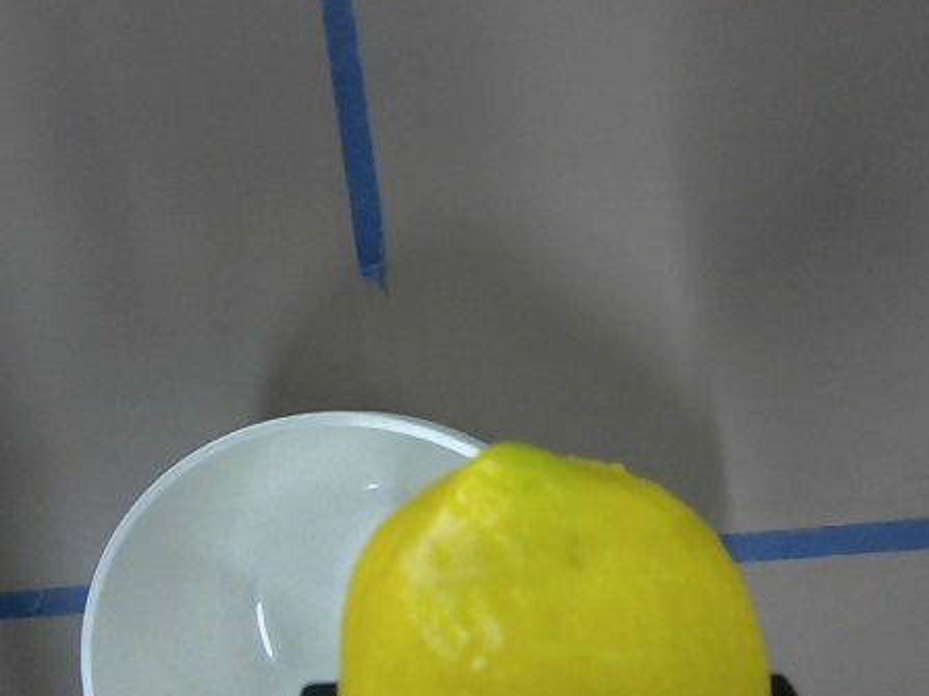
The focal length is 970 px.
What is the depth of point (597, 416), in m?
0.304
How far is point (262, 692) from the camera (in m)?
0.311
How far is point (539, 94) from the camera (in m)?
0.289
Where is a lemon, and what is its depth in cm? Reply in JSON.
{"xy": [555, 688], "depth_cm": 13.9}
